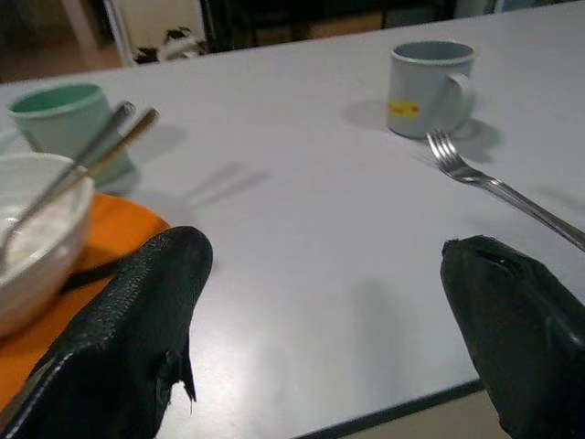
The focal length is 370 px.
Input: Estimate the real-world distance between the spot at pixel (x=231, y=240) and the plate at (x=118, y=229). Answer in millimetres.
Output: 84 millimetres
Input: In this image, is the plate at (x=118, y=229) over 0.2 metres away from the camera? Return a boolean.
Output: true
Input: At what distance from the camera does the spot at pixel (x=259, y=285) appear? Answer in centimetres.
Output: 23.9 centimetres
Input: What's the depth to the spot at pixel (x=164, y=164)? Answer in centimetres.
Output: 36.6 centimetres
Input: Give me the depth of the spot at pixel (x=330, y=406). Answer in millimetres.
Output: 179 millimetres
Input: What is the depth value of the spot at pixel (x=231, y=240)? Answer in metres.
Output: 0.274 metres
